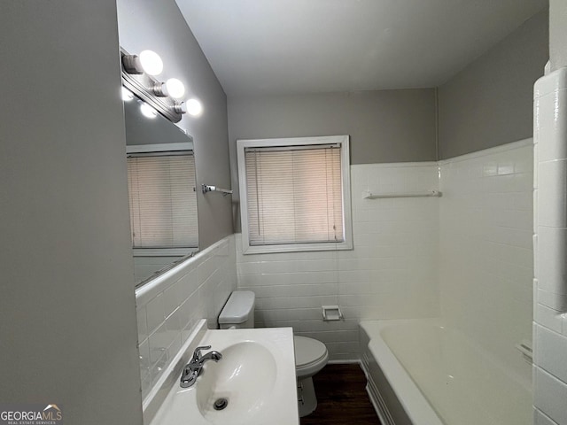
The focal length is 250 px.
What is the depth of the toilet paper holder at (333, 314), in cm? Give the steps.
Endpoints: (322, 313), (342, 313)
Actual size ~ 18.2 cm
Apparent size = 342 - 322 = 20 px
Depth = focal length * actual size / apparent size = 250 * 18.2 / 20 = 227.5 cm
